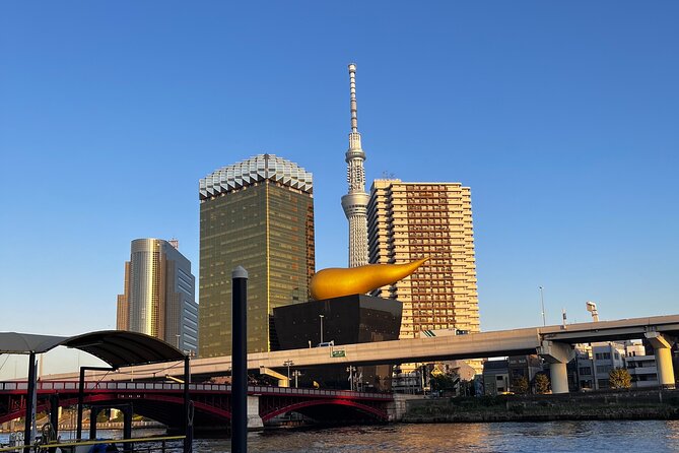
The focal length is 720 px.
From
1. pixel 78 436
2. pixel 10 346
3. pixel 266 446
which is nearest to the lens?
pixel 10 346

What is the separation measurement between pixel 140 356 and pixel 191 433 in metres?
4.94

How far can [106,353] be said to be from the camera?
3575 cm

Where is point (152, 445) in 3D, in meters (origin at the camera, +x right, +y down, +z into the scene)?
(-19.64, 23.00, 76.19)

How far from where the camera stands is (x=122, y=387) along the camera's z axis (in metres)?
78.0

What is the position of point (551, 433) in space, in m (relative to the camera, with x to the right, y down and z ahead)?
(20.93, 20.38, 71.50)

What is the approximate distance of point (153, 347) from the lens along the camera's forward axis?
3312 cm

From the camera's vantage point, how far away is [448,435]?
7612cm

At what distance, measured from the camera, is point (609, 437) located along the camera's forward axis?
6319 centimetres

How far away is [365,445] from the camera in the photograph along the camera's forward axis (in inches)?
2594

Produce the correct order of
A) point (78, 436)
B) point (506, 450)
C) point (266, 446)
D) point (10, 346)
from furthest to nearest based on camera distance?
point (266, 446)
point (506, 450)
point (78, 436)
point (10, 346)

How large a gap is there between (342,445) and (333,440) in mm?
8594

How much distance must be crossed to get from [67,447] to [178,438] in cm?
475

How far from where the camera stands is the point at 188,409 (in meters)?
32.9

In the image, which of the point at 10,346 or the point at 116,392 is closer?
the point at 10,346

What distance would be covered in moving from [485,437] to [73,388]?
42.9 metres

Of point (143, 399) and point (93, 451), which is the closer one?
point (93, 451)

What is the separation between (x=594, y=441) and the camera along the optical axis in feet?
197

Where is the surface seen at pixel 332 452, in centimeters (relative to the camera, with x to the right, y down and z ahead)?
(-58, 1851, 5938)

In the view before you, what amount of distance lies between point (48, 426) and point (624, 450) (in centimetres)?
3929

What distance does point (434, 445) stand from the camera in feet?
207

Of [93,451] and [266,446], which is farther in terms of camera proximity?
[266,446]

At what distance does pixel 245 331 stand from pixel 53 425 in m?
12.7
